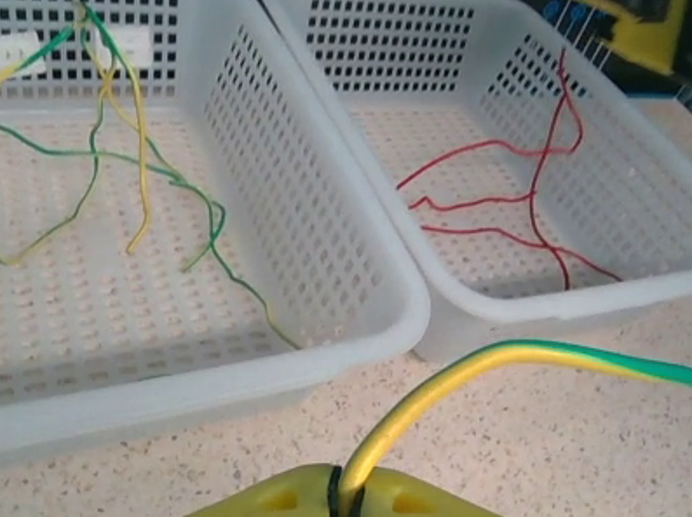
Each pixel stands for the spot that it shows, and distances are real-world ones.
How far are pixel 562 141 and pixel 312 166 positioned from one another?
0.877 ft

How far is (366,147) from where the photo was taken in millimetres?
404

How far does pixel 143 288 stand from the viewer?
0.413 m

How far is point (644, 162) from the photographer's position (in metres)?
0.514

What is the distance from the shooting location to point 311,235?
0.403 m

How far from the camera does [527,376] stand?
1.494 ft

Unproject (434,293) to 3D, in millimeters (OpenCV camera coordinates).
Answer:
(45, 18, 348)

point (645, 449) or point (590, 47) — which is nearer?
point (645, 449)

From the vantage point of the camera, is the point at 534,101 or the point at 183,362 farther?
the point at 534,101

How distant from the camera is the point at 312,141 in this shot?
0.406 metres

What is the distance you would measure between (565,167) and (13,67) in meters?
0.431

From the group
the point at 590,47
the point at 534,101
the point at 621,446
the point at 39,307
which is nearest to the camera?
the point at 39,307

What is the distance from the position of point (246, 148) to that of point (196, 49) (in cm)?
10.5

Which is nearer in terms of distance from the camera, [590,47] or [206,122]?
[206,122]

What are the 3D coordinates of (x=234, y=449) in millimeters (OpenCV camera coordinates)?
(-60, 103, 364)

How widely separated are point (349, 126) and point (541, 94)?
25.4 centimetres

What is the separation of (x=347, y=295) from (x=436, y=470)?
115 mm

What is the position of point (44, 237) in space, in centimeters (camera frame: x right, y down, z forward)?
(-18.8, -1.3, 41.8)

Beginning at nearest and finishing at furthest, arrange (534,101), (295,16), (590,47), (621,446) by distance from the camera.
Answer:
(621,446) < (295,16) < (534,101) < (590,47)

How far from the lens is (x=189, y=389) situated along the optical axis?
10.36 inches

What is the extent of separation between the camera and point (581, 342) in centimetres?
49.6

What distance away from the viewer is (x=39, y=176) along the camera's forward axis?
1.484 ft

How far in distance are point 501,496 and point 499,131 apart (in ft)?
1.163
